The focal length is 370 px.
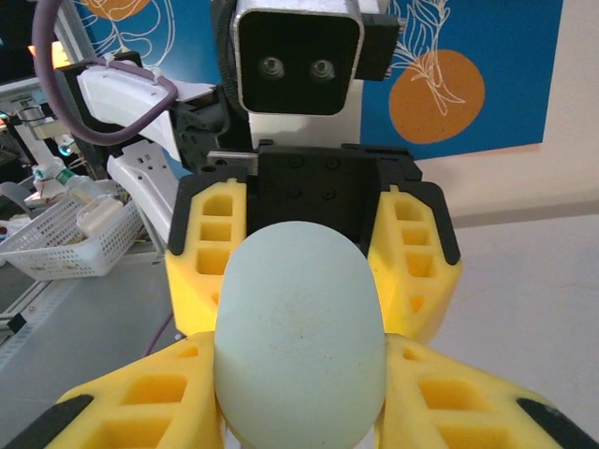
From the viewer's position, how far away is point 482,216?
0.745 metres

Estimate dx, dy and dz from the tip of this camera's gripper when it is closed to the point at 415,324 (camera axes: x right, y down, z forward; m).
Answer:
(0.034, -0.004, 0.016)

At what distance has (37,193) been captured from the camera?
1.217 metres

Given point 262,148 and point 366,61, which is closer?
point 366,61

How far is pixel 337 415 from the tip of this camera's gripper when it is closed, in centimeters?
2.2

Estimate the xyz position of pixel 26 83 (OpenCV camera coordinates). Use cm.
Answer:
(-54.4, -28.3, 73.0)

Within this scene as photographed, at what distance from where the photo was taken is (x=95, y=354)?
23.43 inches

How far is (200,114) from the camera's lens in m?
0.281

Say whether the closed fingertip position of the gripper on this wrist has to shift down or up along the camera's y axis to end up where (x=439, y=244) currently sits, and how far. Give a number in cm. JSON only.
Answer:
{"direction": "up", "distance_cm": 2.6}

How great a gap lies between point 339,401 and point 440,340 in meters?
0.475

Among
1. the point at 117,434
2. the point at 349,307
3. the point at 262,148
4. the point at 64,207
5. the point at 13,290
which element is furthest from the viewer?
the point at 64,207

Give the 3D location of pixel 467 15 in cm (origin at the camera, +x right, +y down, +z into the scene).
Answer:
(26.7, -32.9, 57.3)

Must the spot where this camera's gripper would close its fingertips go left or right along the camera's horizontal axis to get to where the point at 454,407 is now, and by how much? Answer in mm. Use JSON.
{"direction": "right", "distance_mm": 27}

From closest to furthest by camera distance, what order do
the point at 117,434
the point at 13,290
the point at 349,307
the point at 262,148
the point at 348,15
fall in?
the point at 117,434 < the point at 349,307 < the point at 348,15 < the point at 262,148 < the point at 13,290

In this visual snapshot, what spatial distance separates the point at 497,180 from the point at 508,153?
54mm

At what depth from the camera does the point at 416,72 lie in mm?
623

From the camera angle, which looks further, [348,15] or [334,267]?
[348,15]

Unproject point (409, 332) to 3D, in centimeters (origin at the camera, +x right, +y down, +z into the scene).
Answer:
(3.3, 3.2, 10.9)

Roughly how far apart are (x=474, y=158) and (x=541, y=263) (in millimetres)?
223

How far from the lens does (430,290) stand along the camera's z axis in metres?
0.118

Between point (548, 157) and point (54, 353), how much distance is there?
948 millimetres

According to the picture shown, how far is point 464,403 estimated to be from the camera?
2.52 inches

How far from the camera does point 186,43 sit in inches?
24.81

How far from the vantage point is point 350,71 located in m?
0.129

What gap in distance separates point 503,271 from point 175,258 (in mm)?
598

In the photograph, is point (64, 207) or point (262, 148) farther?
point (64, 207)

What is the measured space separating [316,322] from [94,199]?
0.945m
